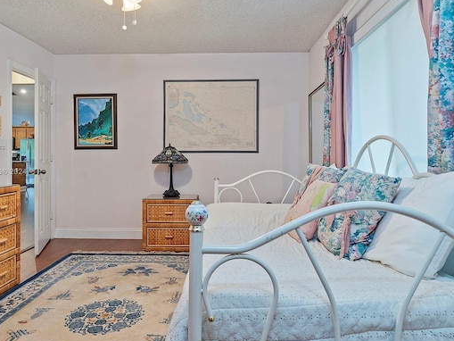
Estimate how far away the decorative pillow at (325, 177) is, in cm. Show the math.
Endpoints: (294, 197), (347, 170)
True size ≈ 38.5 cm
Apparent size = √((347 − 294)² + (197 − 170)²) = 59 px
Focal length ≈ 320 px
Distance = focal length × true size ÷ apparent size = 320 × 38.5 ÷ 59 = 208.8 cm
